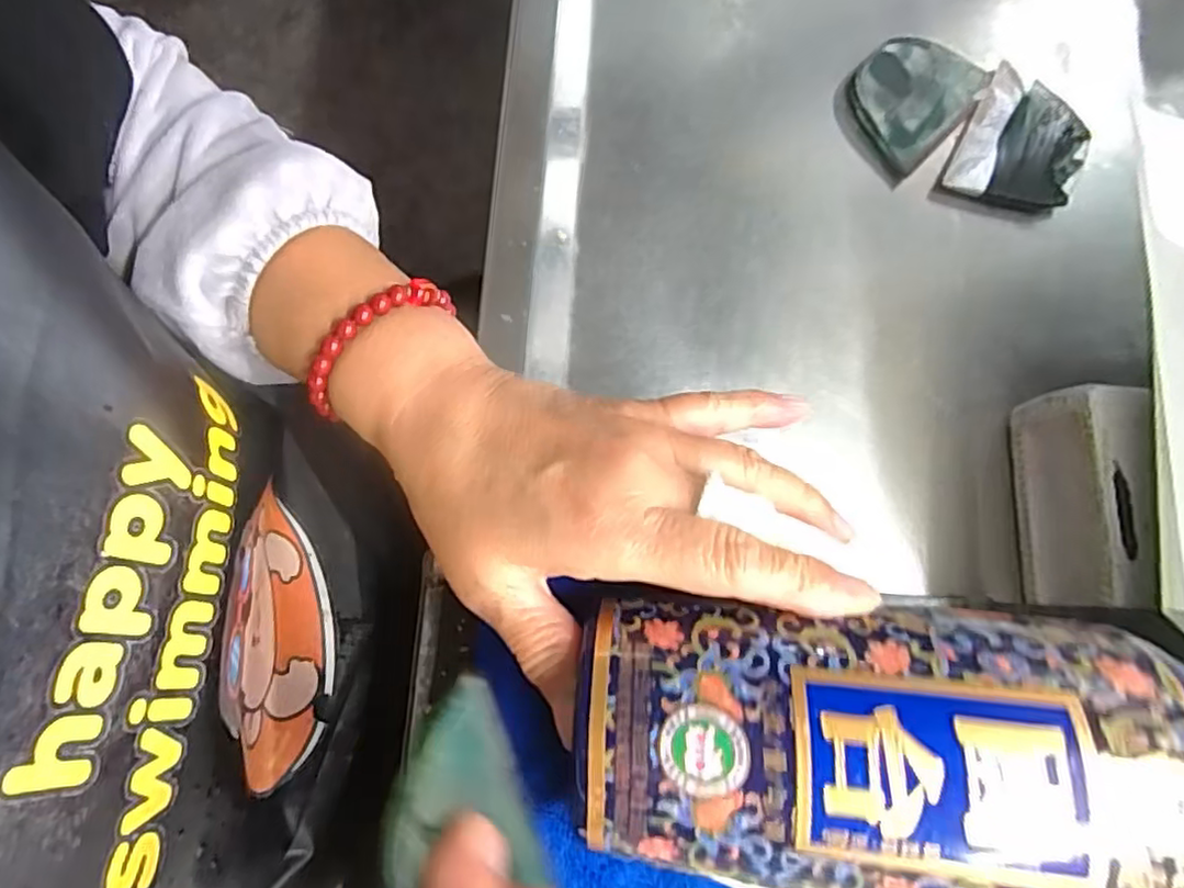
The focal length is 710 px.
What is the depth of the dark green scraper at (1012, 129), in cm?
37.2
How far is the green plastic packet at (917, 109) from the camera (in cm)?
37.9
